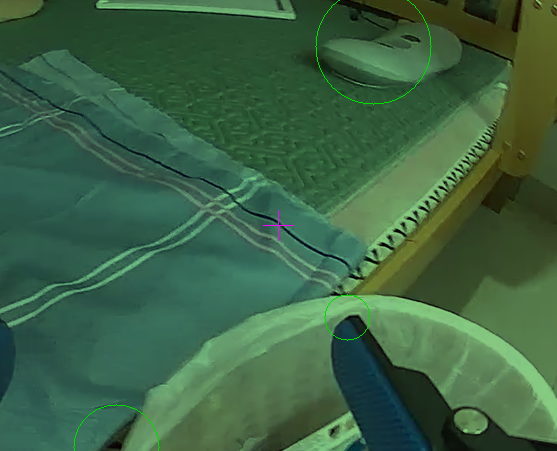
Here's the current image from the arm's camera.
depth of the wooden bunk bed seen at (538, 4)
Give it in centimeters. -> Approximately 62.7 cm
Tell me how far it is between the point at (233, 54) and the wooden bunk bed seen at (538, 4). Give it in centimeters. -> Approximately 56.3 cm
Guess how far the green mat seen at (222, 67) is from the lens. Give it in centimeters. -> Approximately 80.2 cm
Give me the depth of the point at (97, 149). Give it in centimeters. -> Approximately 54.0 cm
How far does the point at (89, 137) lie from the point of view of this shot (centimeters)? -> Approximately 56.0 cm
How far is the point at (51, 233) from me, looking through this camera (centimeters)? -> Approximately 41.8 cm
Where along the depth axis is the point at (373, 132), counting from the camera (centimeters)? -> Approximately 68.6 cm
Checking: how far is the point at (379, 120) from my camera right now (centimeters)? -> Approximately 71.9 cm
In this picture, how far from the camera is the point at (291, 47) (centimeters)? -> Approximately 94.3 cm
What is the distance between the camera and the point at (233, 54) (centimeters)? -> Approximately 86.9 cm
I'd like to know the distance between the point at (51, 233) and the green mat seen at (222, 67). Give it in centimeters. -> Approximately 49.0 cm
